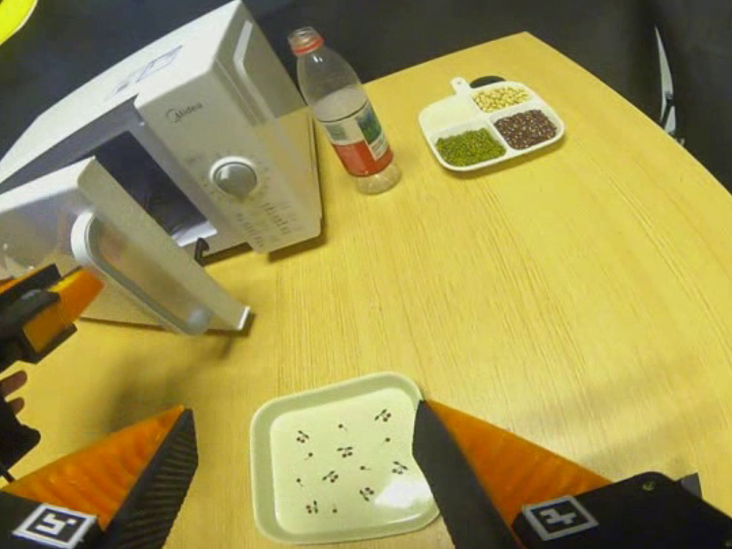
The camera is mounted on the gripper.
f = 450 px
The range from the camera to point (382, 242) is 18 in.
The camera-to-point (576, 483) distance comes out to 4 in.
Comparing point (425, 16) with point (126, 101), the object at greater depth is point (425, 16).
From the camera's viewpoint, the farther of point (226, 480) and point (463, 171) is point (463, 171).
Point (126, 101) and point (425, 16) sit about 22 in from each other.
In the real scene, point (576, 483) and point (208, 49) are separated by 17 in, point to point.
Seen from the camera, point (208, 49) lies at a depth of 13 in.
